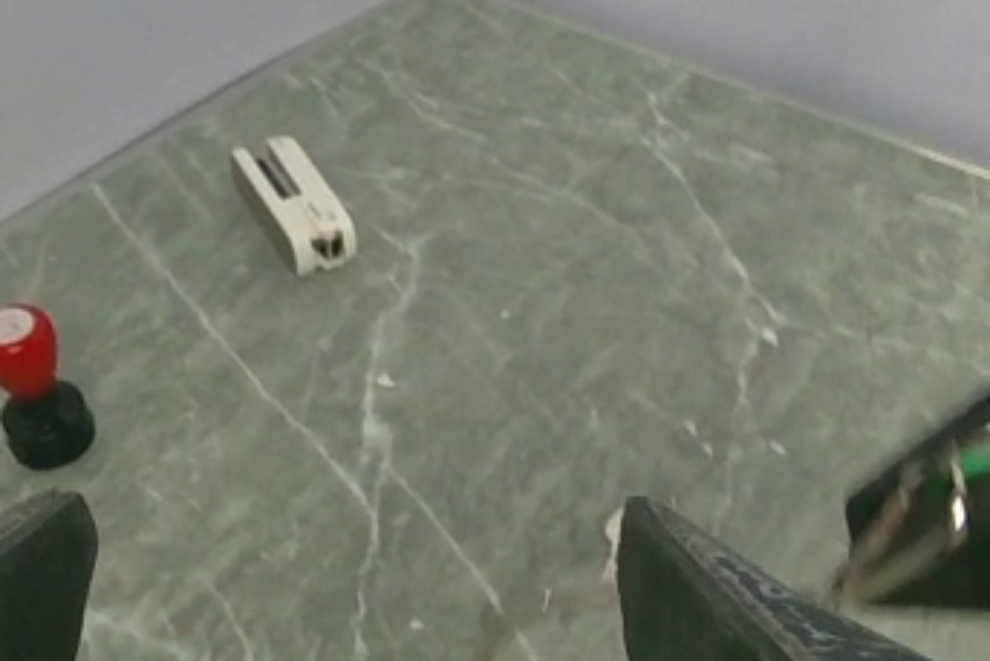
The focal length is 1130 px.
(1) Checking alignment with the red cap at x=12, y=339: does the arm go left or right?
Solution: left
(2) How far in front of the tool tip does the red cap at x=12, y=339 sit along the gripper's pointing direction, ignoring sideways offset?
Solution: 245mm
